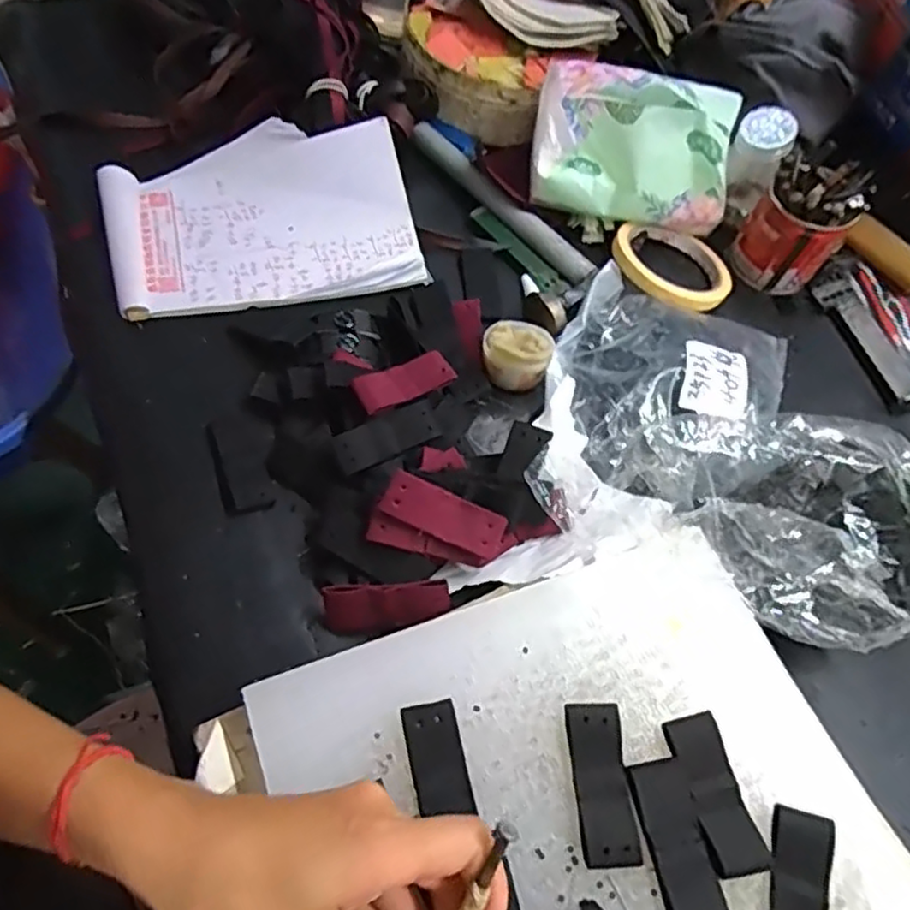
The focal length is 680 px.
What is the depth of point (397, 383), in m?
0.420
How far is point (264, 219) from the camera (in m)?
0.484
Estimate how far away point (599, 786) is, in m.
0.308
